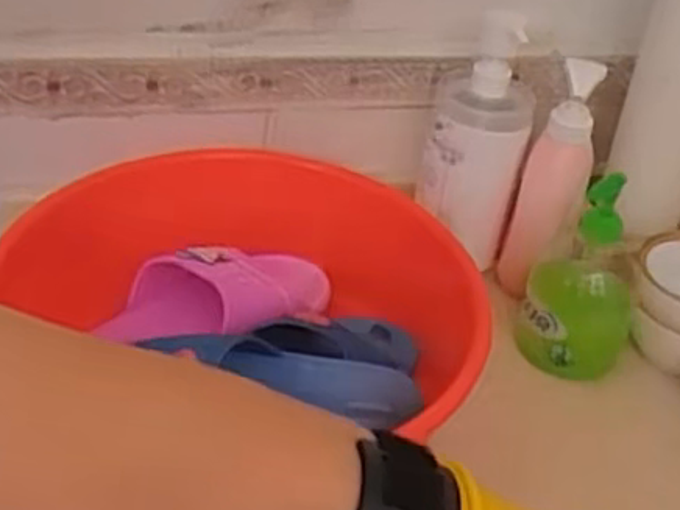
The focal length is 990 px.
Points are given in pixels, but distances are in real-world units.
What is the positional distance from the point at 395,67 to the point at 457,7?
0.072 metres

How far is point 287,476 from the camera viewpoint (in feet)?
1.042

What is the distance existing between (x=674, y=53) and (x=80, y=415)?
22.43 inches

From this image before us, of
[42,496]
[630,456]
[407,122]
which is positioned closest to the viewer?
[42,496]

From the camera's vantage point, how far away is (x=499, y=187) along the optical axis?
80.5 cm

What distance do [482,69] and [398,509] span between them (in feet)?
1.747

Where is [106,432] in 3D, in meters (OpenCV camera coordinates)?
(-0.067, 0.051, 0.295)

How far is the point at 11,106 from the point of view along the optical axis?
764mm

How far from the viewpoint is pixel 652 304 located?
756mm

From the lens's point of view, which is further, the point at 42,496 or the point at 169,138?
the point at 169,138

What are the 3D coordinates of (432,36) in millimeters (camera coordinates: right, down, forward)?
(77, -182, 810)

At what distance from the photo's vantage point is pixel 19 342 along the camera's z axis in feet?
0.953

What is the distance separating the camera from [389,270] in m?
0.776

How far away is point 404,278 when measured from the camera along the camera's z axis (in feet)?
2.513

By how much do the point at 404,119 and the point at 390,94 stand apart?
0.032m

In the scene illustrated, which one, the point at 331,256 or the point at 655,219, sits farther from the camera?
the point at 655,219

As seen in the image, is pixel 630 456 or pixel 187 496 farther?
pixel 630 456

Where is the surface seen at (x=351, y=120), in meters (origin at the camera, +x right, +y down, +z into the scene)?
(0.010, -0.116, 0.850)

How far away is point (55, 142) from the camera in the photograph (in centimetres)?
78.4

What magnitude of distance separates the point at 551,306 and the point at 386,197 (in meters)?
0.152

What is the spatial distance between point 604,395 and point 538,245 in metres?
0.130

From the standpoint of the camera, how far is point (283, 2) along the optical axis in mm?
786

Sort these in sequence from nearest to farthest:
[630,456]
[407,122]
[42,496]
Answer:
[42,496] → [630,456] → [407,122]
